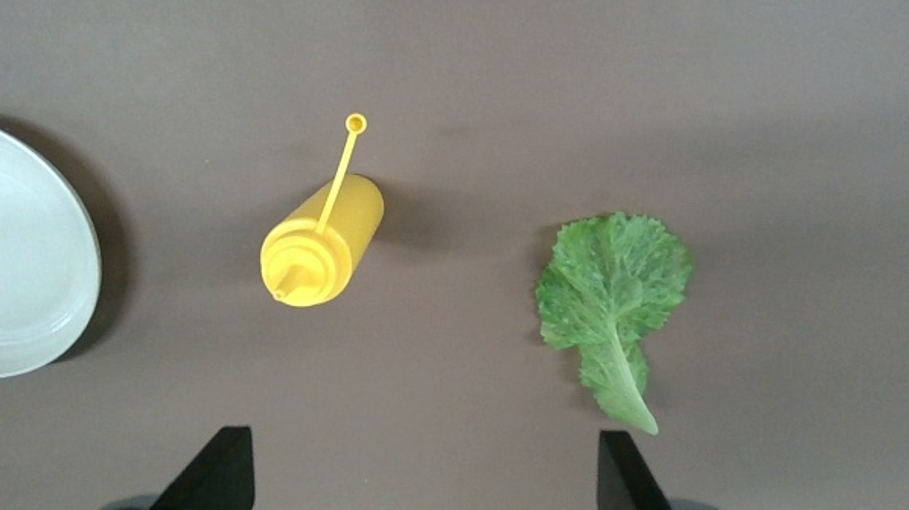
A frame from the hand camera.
Find: distance between gripper tips and the green lettuce leaf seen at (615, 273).
(A) 141 millimeters
(B) 300 millimeters
(C) 637 millimeters
(D) 1353 millimeters
(B) 300 millimeters
Is the gripper to the left of the yellow squeeze bottle in the image?
(A) No
(B) Yes
(A) No
Camera frame question: should the TCP go up or down to point at the yellow squeeze bottle?
(A) up
(B) down
(A) up
From this vantage point, how far off is the yellow squeeze bottle?
(A) 292 millimeters
(B) 600 millimeters
(C) 1234 millimeters
(D) 142 millimeters
(A) 292 millimeters
